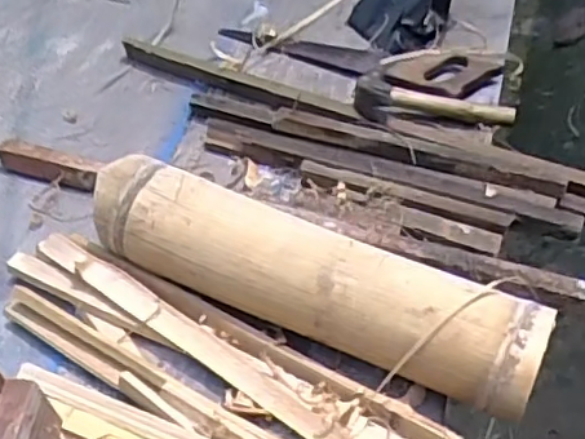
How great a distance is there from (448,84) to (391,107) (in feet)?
0.374

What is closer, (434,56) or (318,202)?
(318,202)

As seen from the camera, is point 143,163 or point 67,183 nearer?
point 143,163

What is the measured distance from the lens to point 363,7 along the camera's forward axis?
113.2cm

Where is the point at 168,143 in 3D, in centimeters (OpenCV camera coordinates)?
(-16.1, -9.7, 100.7)

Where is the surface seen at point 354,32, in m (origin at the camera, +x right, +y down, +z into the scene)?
(0.092, -0.270, 1.122)

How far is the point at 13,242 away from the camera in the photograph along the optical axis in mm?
923

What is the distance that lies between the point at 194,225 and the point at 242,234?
5.3 cm

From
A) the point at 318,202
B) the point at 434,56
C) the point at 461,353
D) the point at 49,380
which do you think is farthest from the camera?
the point at 434,56

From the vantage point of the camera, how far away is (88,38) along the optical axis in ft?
3.800

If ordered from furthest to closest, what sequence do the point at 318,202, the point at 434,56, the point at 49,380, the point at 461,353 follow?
the point at 434,56 → the point at 318,202 → the point at 49,380 → the point at 461,353

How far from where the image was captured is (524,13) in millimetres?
2385

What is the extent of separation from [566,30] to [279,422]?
6.545 ft

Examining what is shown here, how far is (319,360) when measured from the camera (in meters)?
0.763

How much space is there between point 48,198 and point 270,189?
27.2cm

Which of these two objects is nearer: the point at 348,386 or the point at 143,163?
the point at 348,386

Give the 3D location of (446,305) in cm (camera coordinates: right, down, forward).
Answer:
(14.4, 8.1, 69.3)

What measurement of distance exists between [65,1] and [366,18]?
471 mm

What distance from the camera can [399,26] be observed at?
1.081 metres

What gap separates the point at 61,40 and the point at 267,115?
1.233ft

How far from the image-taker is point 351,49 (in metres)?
1.109

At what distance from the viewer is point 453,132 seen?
0.978 metres

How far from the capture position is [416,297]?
0.699m
